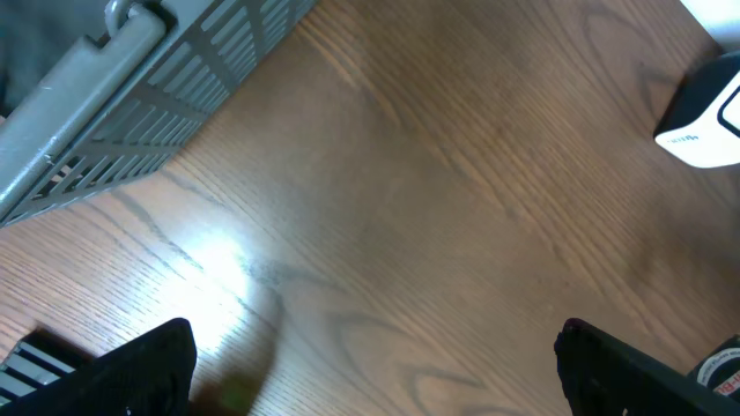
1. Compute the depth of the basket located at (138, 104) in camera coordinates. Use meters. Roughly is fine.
~0.18 meters.
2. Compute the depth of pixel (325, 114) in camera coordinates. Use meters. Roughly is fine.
~0.40 meters.
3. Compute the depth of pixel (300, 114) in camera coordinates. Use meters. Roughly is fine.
~0.39 meters.
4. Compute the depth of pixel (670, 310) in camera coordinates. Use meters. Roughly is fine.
~0.51 meters.
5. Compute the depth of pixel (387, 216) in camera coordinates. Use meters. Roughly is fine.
~0.42 meters.
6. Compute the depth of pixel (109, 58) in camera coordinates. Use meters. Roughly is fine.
~0.14 meters.
